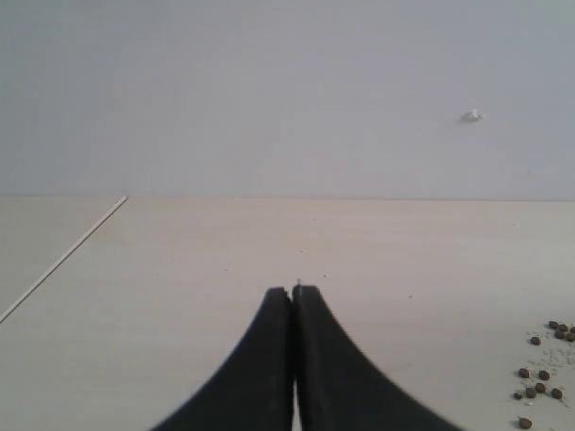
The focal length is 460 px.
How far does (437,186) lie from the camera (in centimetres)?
67.6

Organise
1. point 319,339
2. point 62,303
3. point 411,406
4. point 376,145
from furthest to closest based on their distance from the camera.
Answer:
point 376,145 → point 62,303 → point 319,339 → point 411,406

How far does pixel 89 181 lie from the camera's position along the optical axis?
29.83 inches

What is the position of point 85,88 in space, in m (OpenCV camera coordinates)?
(-0.294, -0.184, 0.670)

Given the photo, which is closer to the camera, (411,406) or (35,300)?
(411,406)

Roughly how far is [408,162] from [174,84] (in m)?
0.350

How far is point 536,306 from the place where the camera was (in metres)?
0.462

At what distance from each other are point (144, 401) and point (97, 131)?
461mm

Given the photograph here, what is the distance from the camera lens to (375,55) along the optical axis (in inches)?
23.16

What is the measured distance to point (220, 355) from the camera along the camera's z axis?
424mm

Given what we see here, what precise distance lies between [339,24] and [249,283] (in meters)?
0.337

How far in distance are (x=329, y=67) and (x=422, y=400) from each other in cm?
41.5

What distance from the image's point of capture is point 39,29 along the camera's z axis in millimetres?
631

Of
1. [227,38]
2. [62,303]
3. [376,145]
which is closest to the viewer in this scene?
[62,303]

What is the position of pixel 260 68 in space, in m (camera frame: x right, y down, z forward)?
(-0.037, -0.199, 0.618)

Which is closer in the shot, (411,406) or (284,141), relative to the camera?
(411,406)

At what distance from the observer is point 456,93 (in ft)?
1.971

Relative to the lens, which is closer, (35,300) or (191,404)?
(191,404)

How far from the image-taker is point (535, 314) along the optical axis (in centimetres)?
45.1

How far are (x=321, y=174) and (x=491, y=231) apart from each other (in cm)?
24.4

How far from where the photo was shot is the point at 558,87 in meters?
0.579

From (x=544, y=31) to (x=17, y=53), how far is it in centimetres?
69.6

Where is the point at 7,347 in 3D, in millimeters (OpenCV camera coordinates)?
(-267, 126, 449)
